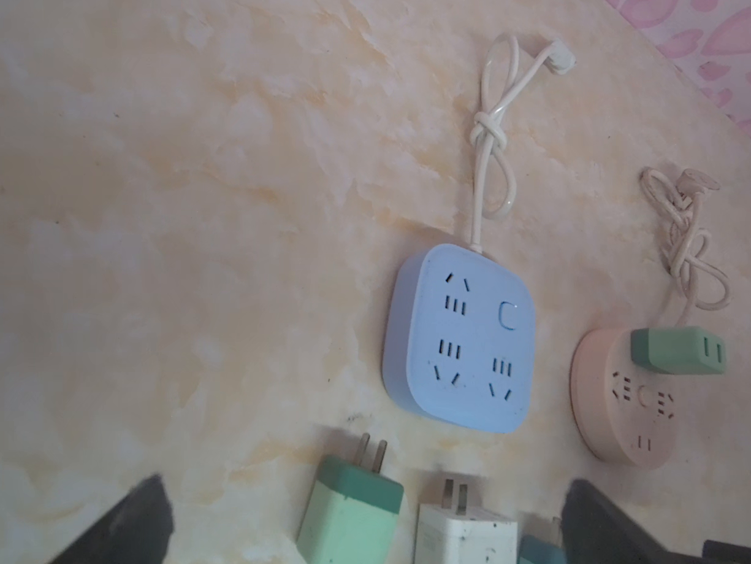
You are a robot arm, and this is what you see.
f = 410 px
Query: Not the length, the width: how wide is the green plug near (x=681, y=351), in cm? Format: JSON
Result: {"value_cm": 3.4}
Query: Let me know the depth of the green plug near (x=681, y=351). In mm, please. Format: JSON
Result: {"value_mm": 293}
